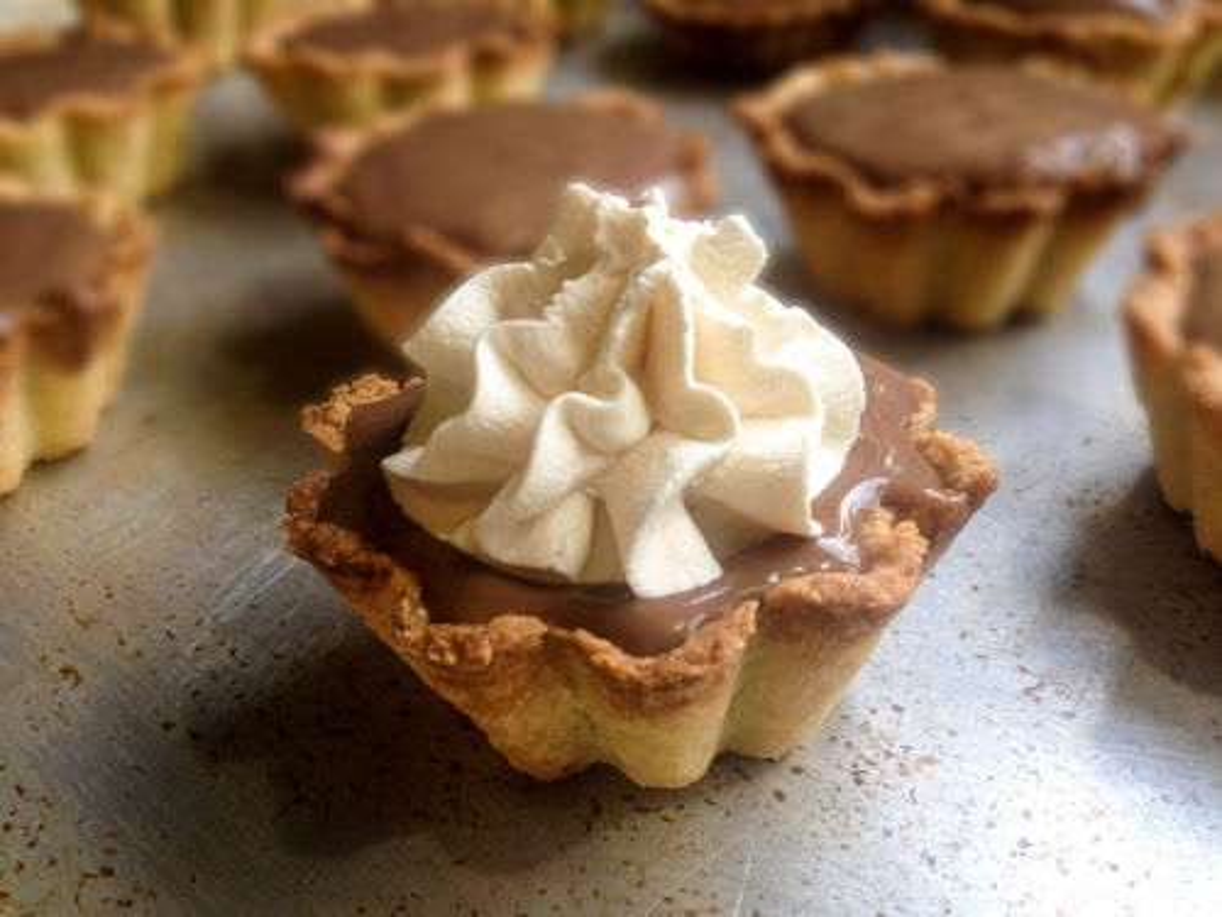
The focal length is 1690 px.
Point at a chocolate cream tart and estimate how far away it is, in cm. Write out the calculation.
Position in the image: (621, 632)
Edges: (289, 548), (939, 553)
Apparent span = sqrt((939 - 289)**2 + (553 - 548)**2) = 650 px
True span ~ 6.4 cm
Depth = focal length * true span / apparent span = 1690 * 6.4 / 650 = 16.6 cm
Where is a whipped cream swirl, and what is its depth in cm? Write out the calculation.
Position in the image: (624, 402)
Edges: (384, 465), (854, 368)
Apparent span = sqrt((854 - 384)**2 + (465 - 368)**2) = 480 px
True span ~ 4.7 cm
Depth = focal length * true span / apparent span = 1690 * 4.7 / 480 = 16.5 cm
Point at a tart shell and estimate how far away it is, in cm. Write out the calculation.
Position in the image: (612, 685)
Edges: (289, 548), (876, 641)
Apparent span = sqrt((876 - 289)**2 + (641 - 548)**2) = 594 px
True span ~ 5.9 cm
Depth = focal length * true span / apparent span = 1690 * 5.9 / 594 = 16.8 cm
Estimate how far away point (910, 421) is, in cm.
18.1
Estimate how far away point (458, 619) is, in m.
0.164
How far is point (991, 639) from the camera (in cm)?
19.4
